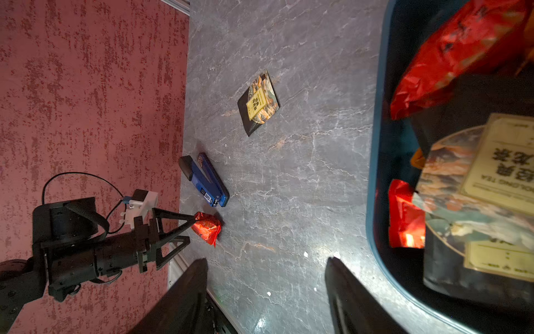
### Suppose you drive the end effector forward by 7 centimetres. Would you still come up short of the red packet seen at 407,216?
No

